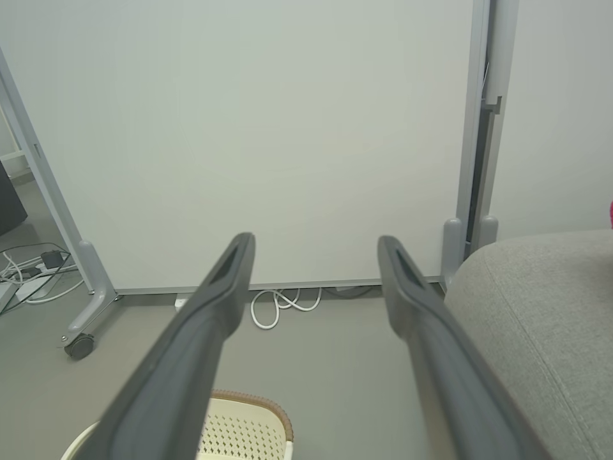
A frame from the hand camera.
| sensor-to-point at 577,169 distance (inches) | 24.5 |
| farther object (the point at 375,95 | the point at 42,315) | point at 42,315 |
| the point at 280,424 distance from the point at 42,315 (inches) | 38.2 |
